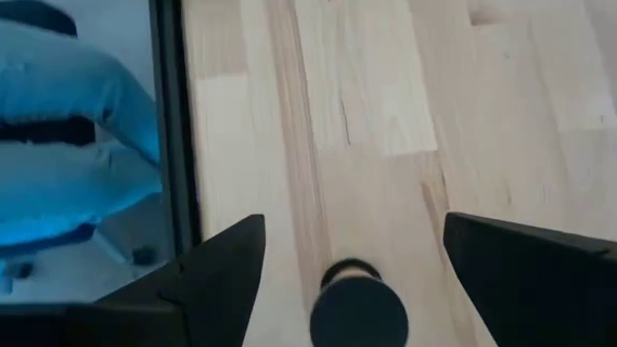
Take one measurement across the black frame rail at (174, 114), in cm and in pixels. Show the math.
Actual size ≈ 2.3 cm
Endpoints: (160, 116), (190, 113)
Size in the image = √((190 − 160)² + (116 − 113)²) = 30 px
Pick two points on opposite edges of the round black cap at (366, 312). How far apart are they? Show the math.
Actual size ≈ 4.4 cm
Endpoints: (311, 312), (406, 312)
Size in the image = 406 − 311 = 95 px
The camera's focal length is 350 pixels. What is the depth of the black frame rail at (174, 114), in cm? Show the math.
Depth = focal length × actual size / size in the image = 350 × 2.3 / 30 = 26.8 cm
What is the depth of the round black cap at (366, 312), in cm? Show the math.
Depth = focal length × actual size / size in the image = 350 × 4.4 / 95 = 16.2 cm
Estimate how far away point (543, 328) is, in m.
0.067
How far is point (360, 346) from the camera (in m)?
0.160
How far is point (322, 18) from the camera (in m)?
0.294
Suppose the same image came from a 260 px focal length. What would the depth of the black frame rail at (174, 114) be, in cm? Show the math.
Depth = focal length × actual size / size in the image = 260 × 2.3 / 30 = 19.9 cm
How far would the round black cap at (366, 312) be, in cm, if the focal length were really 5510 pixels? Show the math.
Depth = focal length × actual size / size in the image = 5510 × 4.4 / 95 = 255.2 cm
